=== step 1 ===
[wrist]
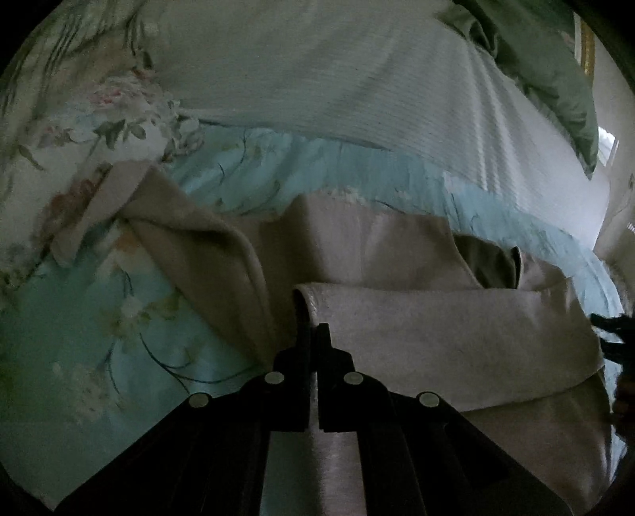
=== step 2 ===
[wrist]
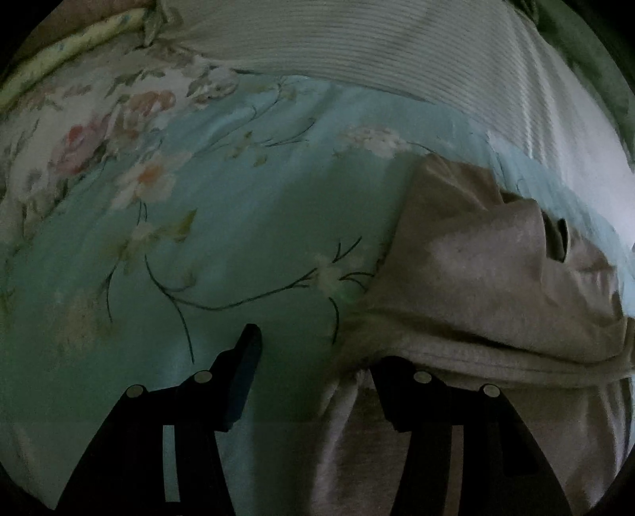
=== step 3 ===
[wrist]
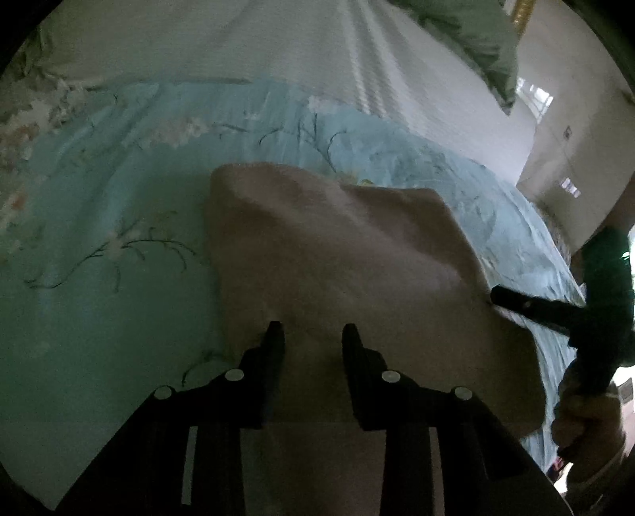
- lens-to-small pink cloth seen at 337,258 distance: 6 inches
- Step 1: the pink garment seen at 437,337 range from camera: 6 inches
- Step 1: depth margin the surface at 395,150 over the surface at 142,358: 10 inches
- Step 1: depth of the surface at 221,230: 8 inches
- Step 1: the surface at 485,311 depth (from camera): 7 inches
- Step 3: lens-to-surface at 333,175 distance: 11 inches
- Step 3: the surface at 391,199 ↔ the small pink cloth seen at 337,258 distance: 4 inches
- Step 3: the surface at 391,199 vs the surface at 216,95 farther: the surface at 216,95
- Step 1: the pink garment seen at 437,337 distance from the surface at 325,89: 15 inches
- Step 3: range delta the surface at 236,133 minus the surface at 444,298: 4 inches
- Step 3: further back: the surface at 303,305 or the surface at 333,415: the surface at 303,305
